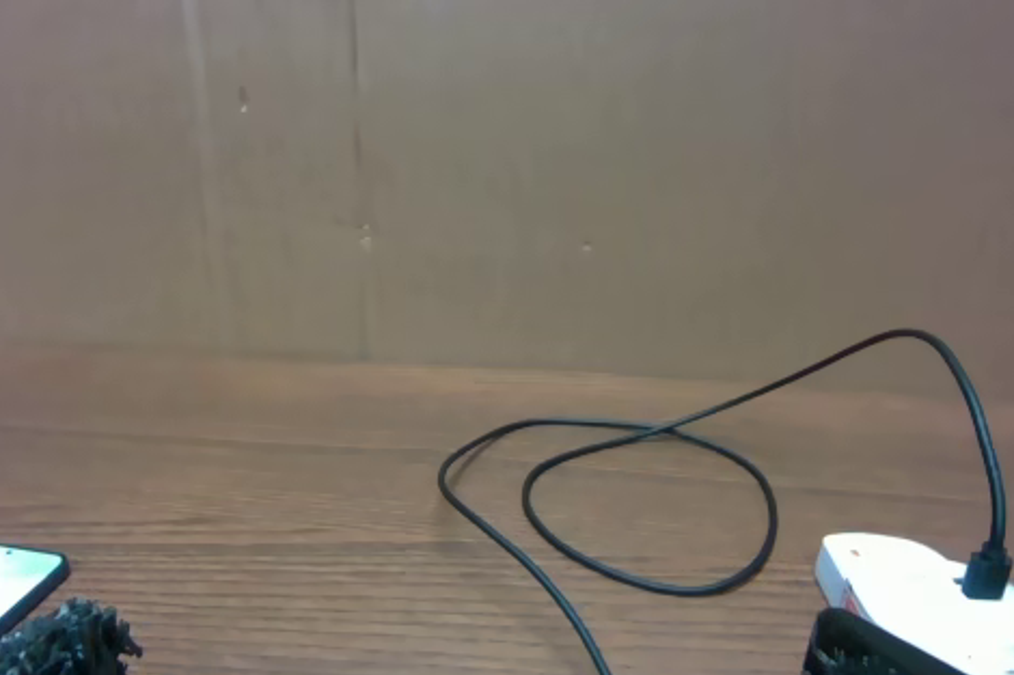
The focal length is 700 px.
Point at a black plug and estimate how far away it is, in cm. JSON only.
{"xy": [989, 563], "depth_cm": 27.7}
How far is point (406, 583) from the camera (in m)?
0.378
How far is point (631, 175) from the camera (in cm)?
55.9
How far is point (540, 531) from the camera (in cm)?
41.6
